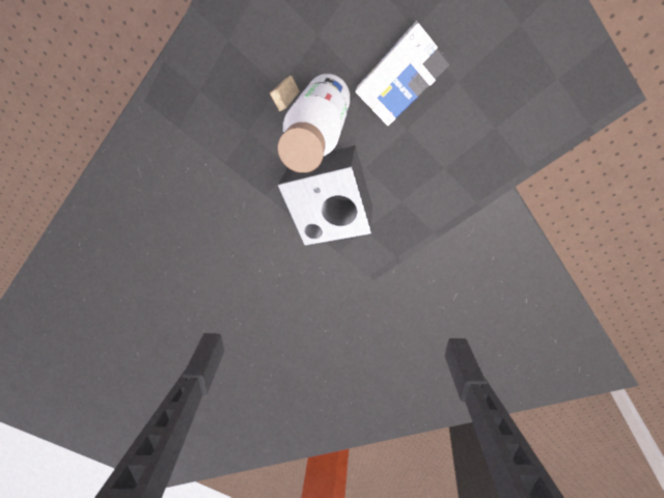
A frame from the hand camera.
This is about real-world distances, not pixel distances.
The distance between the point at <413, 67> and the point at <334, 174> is 4 in.
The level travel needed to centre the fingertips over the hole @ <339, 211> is 2 in.
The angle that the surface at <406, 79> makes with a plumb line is 90°.
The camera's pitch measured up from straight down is 39°.
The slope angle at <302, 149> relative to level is 0°.
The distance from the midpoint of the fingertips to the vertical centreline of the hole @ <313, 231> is 4 in.
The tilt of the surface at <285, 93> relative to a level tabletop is 90°.
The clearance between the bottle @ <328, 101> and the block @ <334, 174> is 1 in.
